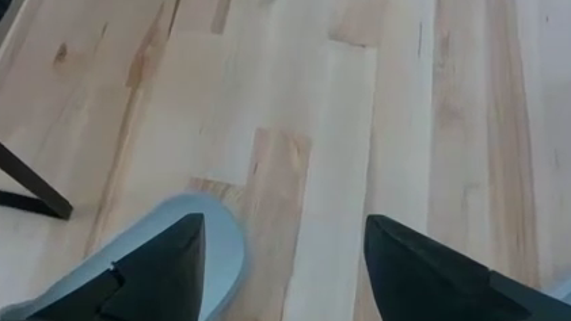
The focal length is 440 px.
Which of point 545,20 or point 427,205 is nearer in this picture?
point 427,205

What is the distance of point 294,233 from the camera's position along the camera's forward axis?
0.312 m

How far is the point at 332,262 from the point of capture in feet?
1.009

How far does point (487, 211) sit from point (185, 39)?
270 millimetres

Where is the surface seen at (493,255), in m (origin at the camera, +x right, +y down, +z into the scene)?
(0.145, 0.067, 0.321)

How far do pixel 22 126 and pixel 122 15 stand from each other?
12.5 centimetres

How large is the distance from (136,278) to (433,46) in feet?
1.191

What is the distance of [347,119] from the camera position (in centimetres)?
34.8

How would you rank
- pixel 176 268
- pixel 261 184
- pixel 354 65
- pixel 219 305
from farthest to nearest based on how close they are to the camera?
1. pixel 354 65
2. pixel 261 184
3. pixel 219 305
4. pixel 176 268

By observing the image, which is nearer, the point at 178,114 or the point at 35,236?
the point at 35,236

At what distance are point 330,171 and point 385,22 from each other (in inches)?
5.83

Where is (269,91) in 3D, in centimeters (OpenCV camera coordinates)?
(-1.4, -5.5, 35.1)

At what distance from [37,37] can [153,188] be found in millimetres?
171

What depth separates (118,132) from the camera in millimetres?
326

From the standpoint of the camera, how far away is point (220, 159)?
0.326 m

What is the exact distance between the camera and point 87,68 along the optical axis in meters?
0.342

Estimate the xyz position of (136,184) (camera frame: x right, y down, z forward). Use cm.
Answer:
(-10.9, 1.8, 31.3)

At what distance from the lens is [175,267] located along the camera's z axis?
76 mm

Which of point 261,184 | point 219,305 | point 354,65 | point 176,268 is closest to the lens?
point 176,268

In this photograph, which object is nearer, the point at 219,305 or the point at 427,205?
the point at 219,305

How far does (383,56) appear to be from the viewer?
0.372 meters

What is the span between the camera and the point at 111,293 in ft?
0.210

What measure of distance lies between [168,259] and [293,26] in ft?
1.073
